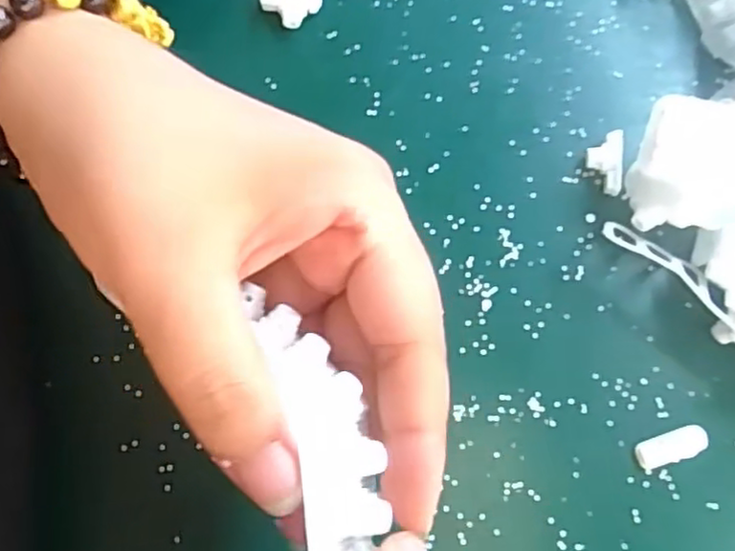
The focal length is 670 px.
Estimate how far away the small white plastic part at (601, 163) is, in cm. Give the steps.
Opposite edges: (615, 130), (613, 196)
True span ≈ 2.4 cm
Apparent span = √((615 − 613)² + (196 − 130)²) = 66 px
Depth = focal length × true span / apparent span = 670 × 2.4 / 66 = 24.4 cm
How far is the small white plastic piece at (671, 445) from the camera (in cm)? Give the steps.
Opposite edges: (636, 459), (708, 435)
True span ≈ 2.5 cm
Apparent span = √((708 − 636)² + (459 − 435)²) = 76 px
Depth = focal length × true span / apparent span = 670 × 2.5 / 76 = 22.0 cm
